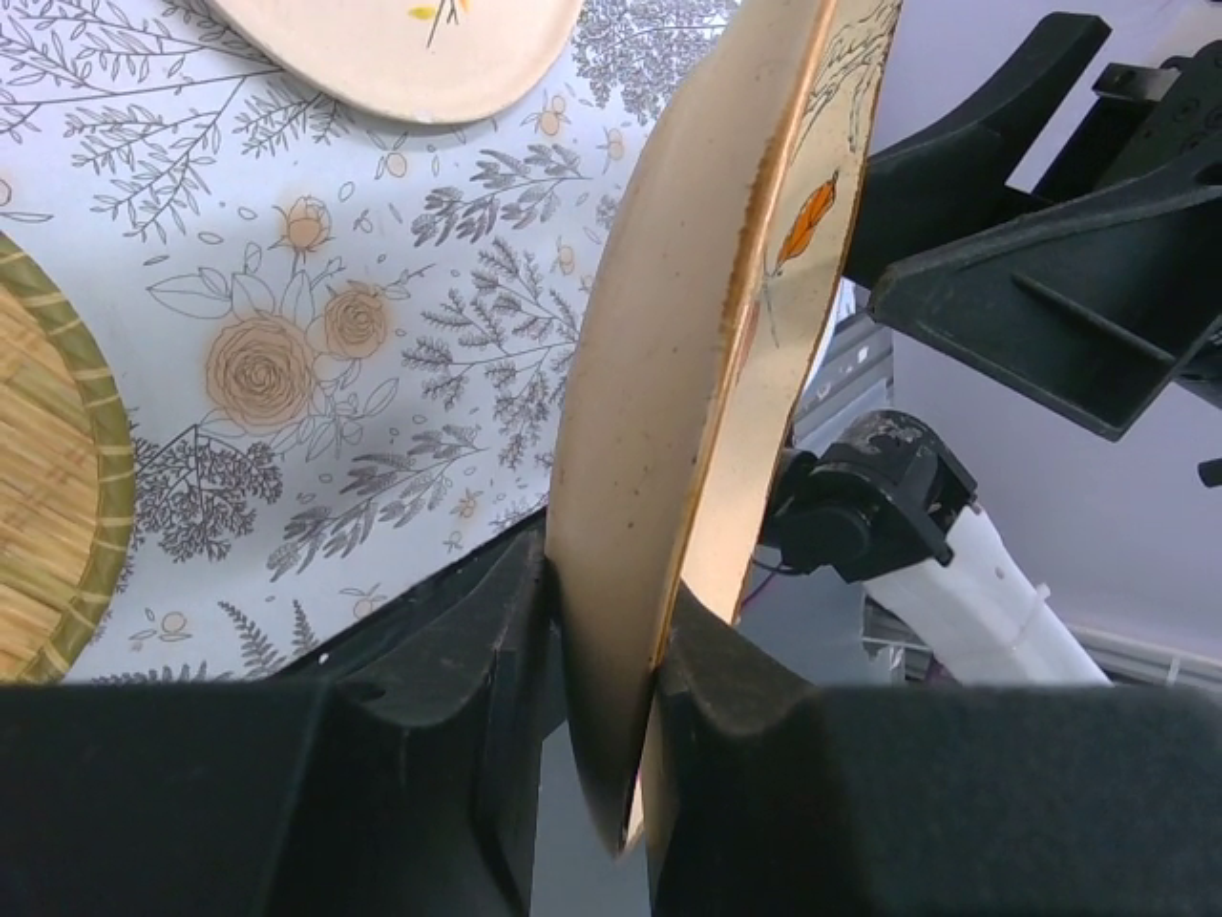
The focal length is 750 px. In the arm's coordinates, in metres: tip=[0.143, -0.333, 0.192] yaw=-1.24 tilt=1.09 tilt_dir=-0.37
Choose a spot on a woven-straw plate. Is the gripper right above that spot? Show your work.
Woven-straw plate: pixel (65, 444)
Where the gripper would land: (207, 475)
Offset right in the image ≈ -0.044 m
Offset up in the image ≈ 0.015 m
Image right, in the arm's axes = (cos(yaw), sin(yaw)) = (cos(-1.24), sin(-1.24)) = (0.325, -0.946)
Image up, in the arm's axes = (-sin(yaw), cos(yaw)) = (0.946, 0.325)
Move = offset right · image right + offset up · image up = -0.044 · (0.325, -0.946) + 0.015 · (0.946, 0.325) = (0.000, 0.046) m
Target = tip + move = (0.143, -0.333) + (0.000, 0.046) = (0.143, -0.287) m
Length of the move = √(0.000² + 0.046²) = 0.046 m
Lined up (within 0.02 m)? 0.046 ≥ 0.02, so no
